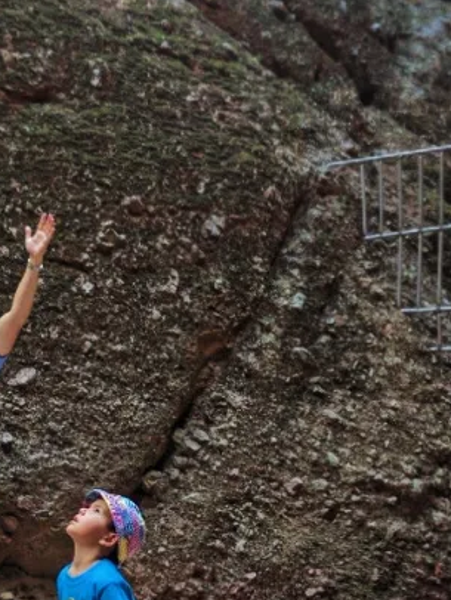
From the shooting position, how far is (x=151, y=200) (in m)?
5.48

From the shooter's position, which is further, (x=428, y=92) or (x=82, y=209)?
(x=428, y=92)

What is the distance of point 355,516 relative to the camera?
5.16 metres

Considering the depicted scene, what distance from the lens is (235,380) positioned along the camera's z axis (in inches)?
212

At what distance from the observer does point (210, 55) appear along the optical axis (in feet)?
20.5

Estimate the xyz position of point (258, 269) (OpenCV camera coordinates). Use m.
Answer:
(0.20, -0.19, 5.69)

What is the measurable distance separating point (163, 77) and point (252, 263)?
1.37m

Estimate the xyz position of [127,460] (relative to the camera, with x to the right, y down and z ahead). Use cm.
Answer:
(-56, 92, 493)

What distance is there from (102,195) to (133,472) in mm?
1691

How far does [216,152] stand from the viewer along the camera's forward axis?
5.82 meters

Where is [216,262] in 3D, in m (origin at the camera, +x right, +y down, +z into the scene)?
(-0.06, -0.23, 5.57)

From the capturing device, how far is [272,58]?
6.76 meters

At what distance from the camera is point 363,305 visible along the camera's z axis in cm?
586

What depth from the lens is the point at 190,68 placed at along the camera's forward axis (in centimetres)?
608

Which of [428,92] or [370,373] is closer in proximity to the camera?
[370,373]

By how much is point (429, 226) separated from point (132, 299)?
6.97 ft

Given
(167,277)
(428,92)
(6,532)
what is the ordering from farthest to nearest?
(428,92) > (167,277) > (6,532)

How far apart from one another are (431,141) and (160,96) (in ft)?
7.88

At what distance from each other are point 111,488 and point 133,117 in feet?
7.76

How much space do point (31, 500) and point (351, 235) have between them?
2.84 m

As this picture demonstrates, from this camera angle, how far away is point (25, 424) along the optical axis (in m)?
4.72

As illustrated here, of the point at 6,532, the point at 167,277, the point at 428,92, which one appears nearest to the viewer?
the point at 6,532
